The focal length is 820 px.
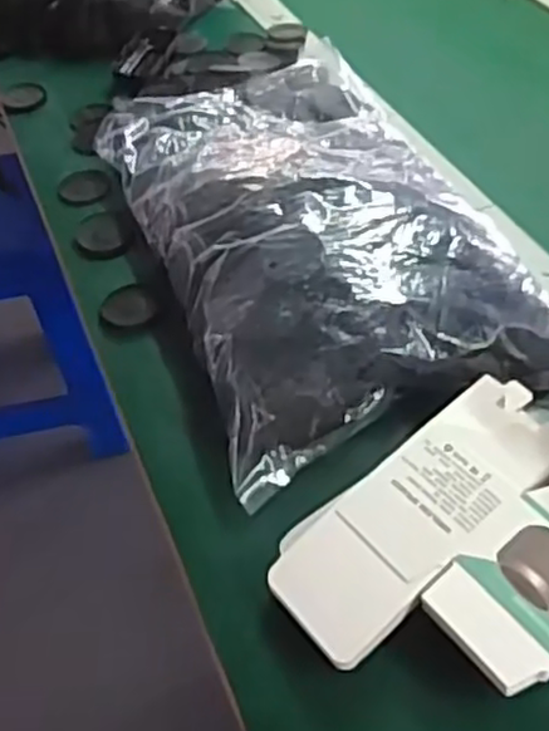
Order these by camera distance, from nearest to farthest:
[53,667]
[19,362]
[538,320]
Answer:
[538,320] → [53,667] → [19,362]

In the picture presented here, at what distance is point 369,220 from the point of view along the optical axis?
0.64m

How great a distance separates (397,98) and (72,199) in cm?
42.6

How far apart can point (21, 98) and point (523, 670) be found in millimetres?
791

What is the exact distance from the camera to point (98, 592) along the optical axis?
151.8cm

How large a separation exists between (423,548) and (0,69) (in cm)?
77.7

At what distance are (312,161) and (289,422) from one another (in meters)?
0.25

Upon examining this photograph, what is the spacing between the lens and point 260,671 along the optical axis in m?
0.51

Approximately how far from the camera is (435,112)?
0.96 meters

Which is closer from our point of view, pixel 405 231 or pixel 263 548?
pixel 263 548

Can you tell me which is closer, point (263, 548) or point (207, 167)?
point (263, 548)

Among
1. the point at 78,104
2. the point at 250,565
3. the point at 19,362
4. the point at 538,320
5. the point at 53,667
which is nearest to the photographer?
the point at 250,565

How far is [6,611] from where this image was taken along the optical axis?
1.45 metres

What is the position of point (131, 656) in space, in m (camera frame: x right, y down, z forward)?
(-0.250, 0.500, 1.511)

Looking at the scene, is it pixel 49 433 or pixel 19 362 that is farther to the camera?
pixel 19 362

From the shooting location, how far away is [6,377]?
1849mm

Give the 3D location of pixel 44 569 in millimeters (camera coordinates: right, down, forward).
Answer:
(-401, 349, 1490)

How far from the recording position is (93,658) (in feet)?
4.90

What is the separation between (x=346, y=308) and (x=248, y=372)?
84mm

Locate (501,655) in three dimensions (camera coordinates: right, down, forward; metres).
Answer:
(0.124, 0.155, 0.472)

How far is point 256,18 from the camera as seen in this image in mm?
1057

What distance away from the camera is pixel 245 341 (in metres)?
0.59

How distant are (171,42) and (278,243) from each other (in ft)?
1.58
